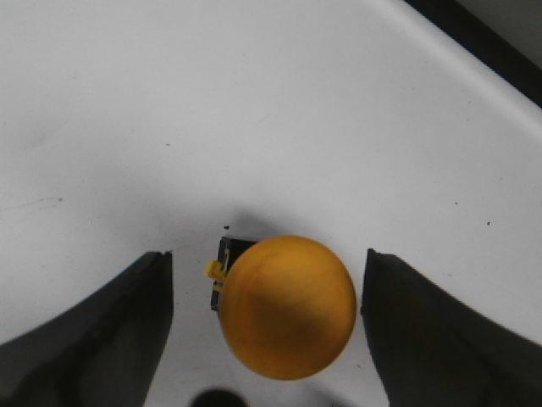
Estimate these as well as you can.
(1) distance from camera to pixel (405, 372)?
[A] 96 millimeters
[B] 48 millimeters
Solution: [A]
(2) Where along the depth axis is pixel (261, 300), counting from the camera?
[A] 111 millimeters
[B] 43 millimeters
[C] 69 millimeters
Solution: [A]
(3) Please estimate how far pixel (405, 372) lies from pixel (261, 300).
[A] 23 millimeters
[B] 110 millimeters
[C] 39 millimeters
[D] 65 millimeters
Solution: [C]
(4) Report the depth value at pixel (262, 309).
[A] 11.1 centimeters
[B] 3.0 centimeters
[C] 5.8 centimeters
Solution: [A]
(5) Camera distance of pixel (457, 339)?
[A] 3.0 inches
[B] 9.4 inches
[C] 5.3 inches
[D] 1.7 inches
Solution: [A]
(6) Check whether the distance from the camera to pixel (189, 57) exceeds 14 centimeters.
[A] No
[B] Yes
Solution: [B]
